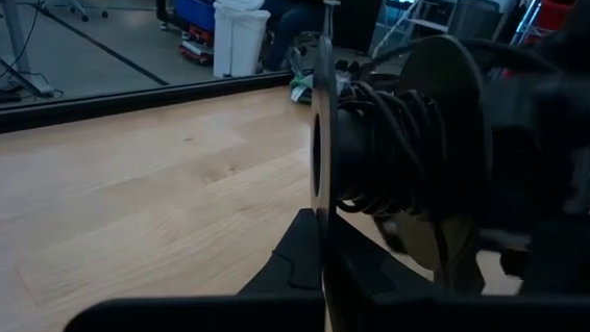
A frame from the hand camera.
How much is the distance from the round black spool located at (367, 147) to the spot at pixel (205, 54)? ~3362 millimetres
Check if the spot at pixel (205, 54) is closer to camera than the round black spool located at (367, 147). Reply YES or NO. NO
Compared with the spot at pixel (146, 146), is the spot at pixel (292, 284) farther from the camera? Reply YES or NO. NO
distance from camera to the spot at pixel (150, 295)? Maybe 203 millimetres.
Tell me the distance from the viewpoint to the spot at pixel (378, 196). Depth: 131 millimetres.
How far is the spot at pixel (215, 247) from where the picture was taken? 247 millimetres.
